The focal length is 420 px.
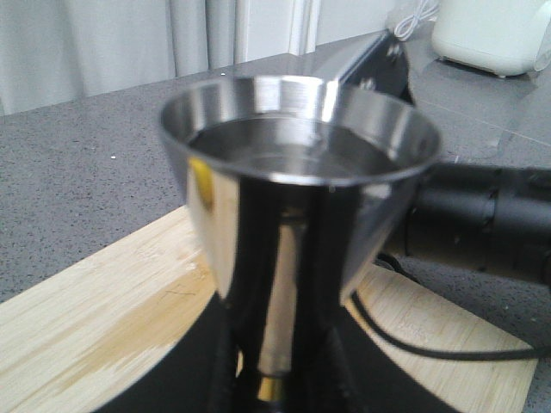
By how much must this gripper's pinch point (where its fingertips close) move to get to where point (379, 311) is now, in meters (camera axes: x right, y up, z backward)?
(0.072, -0.051, -0.177)

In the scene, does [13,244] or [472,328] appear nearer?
[472,328]

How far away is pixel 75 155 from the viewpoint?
0.46 m

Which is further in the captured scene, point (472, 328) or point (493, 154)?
point (493, 154)

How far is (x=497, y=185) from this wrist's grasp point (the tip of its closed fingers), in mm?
148

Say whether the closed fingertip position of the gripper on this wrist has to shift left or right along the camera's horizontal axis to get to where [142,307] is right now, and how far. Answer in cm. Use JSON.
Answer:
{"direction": "left", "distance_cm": 8.7}

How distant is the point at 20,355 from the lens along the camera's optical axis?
0.24 m

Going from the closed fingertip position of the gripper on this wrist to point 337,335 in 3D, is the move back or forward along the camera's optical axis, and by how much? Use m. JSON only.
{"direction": "back", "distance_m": 0.035}

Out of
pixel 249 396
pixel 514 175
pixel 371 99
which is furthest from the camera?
pixel 514 175

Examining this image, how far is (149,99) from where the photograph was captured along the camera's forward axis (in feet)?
1.95

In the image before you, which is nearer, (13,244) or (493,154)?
(13,244)

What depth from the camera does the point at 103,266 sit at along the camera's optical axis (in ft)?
1.00

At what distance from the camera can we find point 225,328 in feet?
0.27

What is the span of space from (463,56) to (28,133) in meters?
0.75

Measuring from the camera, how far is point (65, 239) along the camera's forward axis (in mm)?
351

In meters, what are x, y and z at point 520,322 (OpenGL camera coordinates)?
(0.182, -0.099, -0.319)

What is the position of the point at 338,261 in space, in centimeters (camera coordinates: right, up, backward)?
(1.0, -1.1, -6.6)

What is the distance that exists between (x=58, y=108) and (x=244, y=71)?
11.96 inches

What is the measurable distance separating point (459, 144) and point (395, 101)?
51.9 centimetres

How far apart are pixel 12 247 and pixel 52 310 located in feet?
0.33

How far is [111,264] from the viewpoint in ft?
1.01

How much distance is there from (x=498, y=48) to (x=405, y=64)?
0.68 meters

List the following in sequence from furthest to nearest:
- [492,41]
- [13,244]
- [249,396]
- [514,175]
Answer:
[492,41] > [13,244] > [514,175] > [249,396]

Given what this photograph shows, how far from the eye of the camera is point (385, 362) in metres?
0.07

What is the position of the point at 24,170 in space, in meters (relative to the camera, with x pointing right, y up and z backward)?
(-0.251, 0.018, -0.427)

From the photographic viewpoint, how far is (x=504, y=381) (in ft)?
0.84

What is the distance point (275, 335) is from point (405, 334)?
23.0 cm
